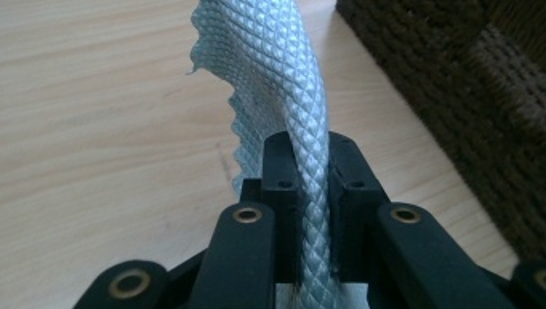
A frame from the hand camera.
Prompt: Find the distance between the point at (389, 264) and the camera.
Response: 2.6 inches

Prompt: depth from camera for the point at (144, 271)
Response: 2.4 inches

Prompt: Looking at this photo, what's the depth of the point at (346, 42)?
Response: 11.8 inches

